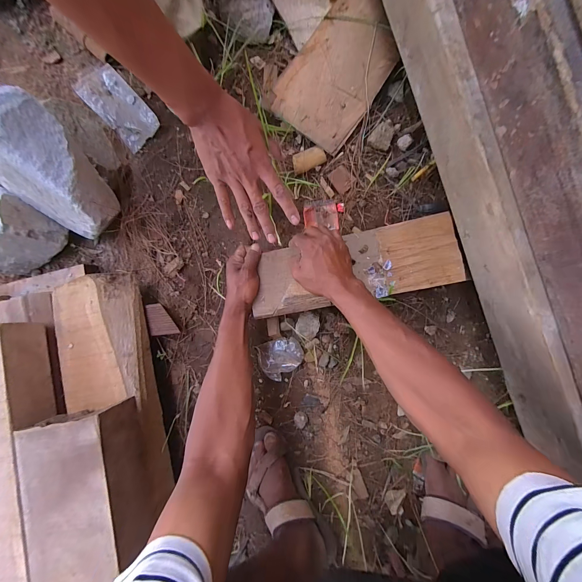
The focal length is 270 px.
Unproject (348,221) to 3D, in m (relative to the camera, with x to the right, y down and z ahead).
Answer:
(0.120, -0.146, 0.559)

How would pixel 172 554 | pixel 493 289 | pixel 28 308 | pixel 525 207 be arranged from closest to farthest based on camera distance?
pixel 172 554
pixel 525 207
pixel 493 289
pixel 28 308

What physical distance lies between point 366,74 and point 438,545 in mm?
851

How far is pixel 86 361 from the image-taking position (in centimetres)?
49.8

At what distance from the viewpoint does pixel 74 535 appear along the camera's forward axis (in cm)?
37.9

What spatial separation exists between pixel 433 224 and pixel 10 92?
0.68m

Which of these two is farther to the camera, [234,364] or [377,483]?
[377,483]

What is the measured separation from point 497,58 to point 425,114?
0.406 feet

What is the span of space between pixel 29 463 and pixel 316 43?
89.6 cm

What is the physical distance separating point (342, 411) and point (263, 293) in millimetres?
291

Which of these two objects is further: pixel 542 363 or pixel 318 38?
pixel 318 38

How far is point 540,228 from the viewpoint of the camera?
1.049 ft

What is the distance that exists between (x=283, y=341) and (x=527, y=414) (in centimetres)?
41.0

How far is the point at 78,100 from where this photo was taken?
60.8cm

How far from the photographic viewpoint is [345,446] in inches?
21.10

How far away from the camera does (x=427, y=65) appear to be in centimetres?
40.4

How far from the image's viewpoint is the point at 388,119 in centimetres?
55.2

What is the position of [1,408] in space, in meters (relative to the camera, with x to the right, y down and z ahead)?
(-0.448, 0.183, 0.412)

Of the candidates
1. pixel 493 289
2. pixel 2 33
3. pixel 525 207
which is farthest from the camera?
pixel 2 33

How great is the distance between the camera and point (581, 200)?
267 mm

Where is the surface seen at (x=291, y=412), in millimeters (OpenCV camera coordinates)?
(1, 254, 557)

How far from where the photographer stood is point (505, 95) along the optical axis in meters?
0.32

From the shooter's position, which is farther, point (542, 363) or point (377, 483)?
point (377, 483)
